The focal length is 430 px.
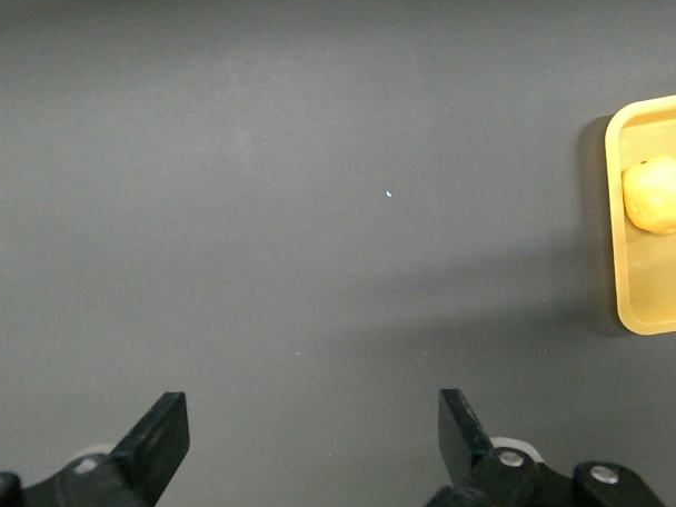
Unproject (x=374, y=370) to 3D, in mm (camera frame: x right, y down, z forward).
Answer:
(44, 144, 528)

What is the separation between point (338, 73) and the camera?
485 mm

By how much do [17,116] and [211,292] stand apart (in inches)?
11.98

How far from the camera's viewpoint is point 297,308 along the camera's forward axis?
521mm

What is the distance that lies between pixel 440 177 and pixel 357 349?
228 mm

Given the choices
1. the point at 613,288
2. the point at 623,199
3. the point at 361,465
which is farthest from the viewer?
the point at 361,465

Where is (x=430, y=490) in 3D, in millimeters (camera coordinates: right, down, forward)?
(119, 304, 544)

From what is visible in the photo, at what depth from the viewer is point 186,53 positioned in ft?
1.599

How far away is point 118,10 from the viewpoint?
0.484 meters

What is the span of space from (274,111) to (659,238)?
0.468 meters

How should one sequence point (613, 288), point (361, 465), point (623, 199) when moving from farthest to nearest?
point (361, 465)
point (613, 288)
point (623, 199)

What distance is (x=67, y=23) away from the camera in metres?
0.487

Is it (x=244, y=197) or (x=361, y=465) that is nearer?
(x=244, y=197)

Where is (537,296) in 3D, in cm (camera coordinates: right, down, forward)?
(23.8, 5.1, 51.0)

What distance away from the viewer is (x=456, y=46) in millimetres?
477

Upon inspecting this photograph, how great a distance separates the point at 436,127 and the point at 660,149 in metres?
0.254

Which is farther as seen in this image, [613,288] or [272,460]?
[272,460]

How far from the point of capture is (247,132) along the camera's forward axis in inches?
19.55

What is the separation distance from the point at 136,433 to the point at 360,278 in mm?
403

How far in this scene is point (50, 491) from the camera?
4.02 inches

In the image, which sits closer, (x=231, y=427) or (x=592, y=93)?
(x=592, y=93)

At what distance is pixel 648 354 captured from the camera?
1.688 ft

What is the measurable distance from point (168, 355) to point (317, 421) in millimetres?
203
